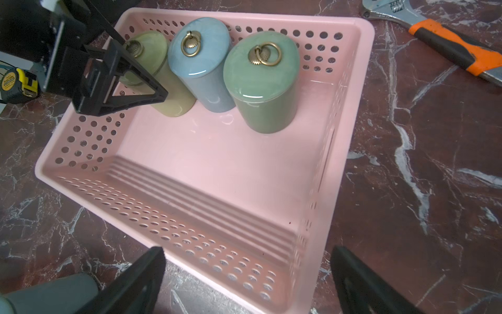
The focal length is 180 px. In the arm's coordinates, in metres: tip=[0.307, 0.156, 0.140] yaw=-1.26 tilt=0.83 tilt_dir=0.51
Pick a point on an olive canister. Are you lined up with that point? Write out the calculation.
Olive canister: at (262, 63)
Where the gripper would land if lowered straight down: (269, 237)
Offset right in the image ≈ 0.008 m (as if seen from straight overhead; perspective puts the point's pixel left of the landing spot)
Offset up in the image ≈ 0.148 m
Image right, in the arm's axes = (cos(yaw), sin(yaw)) = (cos(-1.26), sin(-1.26)) = (0.306, -0.952)
Image up, in the arm's axes = (-sin(yaw), cos(yaw)) = (0.952, 0.306)
Move = offset right × image right + offset up × image up = 0.008 × (0.306, -0.952) + 0.148 × (0.952, 0.306) = (0.143, 0.038) m
Target = tip + move = (0.307, 0.156) + (0.143, 0.038) = (0.450, 0.194) m
Distance to move = √(0.143² + 0.038²) = 0.148 m
Lined up (within 0.02 m)? 0.148 ≥ 0.02, so no
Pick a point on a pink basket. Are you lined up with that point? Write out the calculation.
Pink basket: at (211, 190)
Where the gripper would land if lowered straight down: (269, 237)
Offset right in the image ≈ -0.078 m
Offset up in the image ≈ 0.054 m
Image right, in the arm's axes = (cos(yaw), sin(yaw)) = (cos(-1.26), sin(-1.26)) = (0.306, -0.952)
Image up, in the arm's axes = (-sin(yaw), cos(yaw)) = (0.952, 0.306)
Move = offset right × image right + offset up × image up = -0.078 × (0.306, -0.952) + 0.054 × (0.952, 0.306) = (0.028, 0.091) m
Target = tip + move = (0.307, 0.156) + (0.028, 0.091) = (0.335, 0.247) m
Distance to move = √(0.028² + 0.091²) = 0.095 m
Lined up (within 0.02 m)? 0.095 ≥ 0.02, so no
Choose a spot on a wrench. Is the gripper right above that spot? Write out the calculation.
Wrench: at (452, 41)
Where the gripper would land if lowered straight down: (269, 237)
Offset right in the image ≈ 0.229 m
Offset up in the image ≈ 0.209 m
Image right, in the arm's axes = (cos(yaw), sin(yaw)) = (cos(-1.26), sin(-1.26)) = (0.306, -0.952)
Image up, in the arm's axes = (-sin(yaw), cos(yaw)) = (0.952, 0.306)
Move = offset right × image right + offset up × image up = 0.229 × (0.306, -0.952) + 0.209 × (0.952, 0.306) = (0.269, -0.154) m
Target = tip + move = (0.307, 0.156) + (0.269, -0.154) = (0.576, 0.002) m
Distance to move = √(0.269² + (-0.154)²) = 0.310 m
Lined up (within 0.02 m)? 0.310 ≥ 0.02, so no
